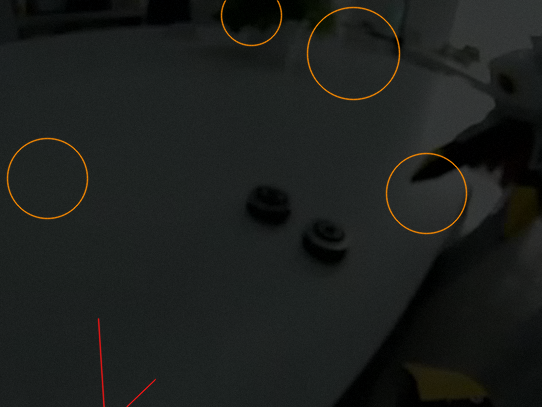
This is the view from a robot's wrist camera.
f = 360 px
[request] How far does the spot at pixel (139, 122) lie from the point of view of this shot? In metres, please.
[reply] Approximately 0.478 metres.
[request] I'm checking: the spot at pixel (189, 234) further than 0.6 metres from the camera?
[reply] No
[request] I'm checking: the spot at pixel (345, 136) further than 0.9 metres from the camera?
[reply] No
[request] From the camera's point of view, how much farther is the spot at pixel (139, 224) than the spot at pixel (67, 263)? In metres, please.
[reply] My estimate is 0.059 metres.
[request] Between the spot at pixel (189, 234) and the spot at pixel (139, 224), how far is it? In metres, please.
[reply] Straight line: 0.046 metres.
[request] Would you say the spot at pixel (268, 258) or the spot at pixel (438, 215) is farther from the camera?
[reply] Farther: the spot at pixel (438, 215)
